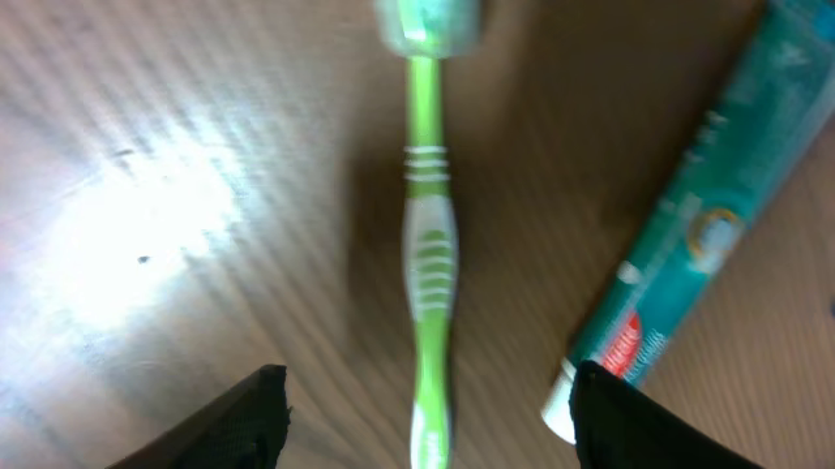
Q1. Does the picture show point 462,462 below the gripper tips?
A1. Yes.

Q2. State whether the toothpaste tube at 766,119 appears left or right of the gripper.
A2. The toothpaste tube at 766,119? right.

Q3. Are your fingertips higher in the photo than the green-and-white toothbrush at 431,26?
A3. No.

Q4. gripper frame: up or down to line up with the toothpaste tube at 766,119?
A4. For pointing at the toothpaste tube at 766,119, the required vertical shift in the gripper frame is up.

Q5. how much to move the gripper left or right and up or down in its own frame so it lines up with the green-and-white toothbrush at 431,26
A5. Shift 0.4 centimetres to the right and 7.3 centimetres up.

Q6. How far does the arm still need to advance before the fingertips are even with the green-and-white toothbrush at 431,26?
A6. Estimated 4.3 centimetres.

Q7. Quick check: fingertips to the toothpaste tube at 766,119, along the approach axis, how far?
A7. Something like 4.3 centimetres.

